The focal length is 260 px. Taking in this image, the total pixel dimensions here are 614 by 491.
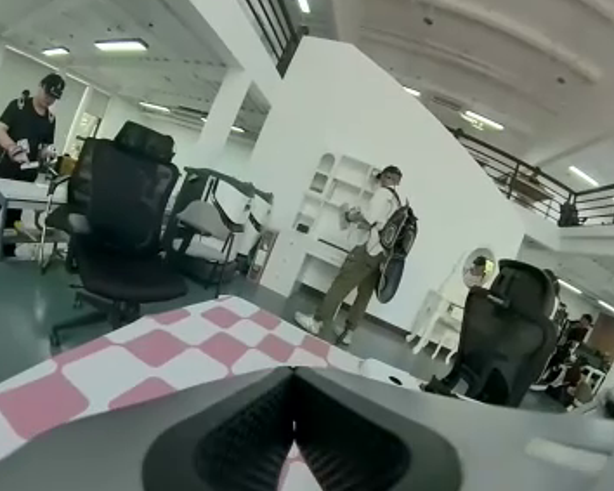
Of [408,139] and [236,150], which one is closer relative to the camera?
[408,139]

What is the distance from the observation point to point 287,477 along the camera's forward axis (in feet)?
0.728

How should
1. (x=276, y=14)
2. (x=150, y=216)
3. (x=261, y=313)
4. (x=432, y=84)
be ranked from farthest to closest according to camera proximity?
(x=432, y=84)
(x=276, y=14)
(x=150, y=216)
(x=261, y=313)

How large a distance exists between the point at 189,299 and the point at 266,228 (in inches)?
62.17

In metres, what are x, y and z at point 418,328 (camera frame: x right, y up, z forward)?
(1.463, -1.087, 3.195)

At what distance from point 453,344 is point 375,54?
735.5cm

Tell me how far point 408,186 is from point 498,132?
6.285m

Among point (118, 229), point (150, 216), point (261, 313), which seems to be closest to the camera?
point (261, 313)

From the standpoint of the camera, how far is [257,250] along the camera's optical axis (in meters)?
3.094

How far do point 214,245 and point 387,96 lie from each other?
2990mm

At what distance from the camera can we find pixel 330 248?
3066 mm

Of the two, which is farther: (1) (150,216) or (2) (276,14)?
(2) (276,14)

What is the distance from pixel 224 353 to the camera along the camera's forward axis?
1.297ft

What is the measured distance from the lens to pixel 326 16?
178.39 inches

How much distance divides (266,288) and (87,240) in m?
2.175

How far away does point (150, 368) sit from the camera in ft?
0.940

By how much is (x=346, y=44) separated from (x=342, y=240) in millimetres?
2960

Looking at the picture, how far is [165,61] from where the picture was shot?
11.300 ft

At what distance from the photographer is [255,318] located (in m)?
0.570

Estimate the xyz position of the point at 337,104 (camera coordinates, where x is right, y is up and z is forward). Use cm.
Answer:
(43.6, 196.1, 336.8)

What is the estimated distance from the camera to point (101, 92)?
437.9 cm

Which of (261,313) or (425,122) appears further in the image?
(425,122)

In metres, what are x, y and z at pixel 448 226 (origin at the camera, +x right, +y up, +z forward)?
(1.854, 0.247, 3.199)
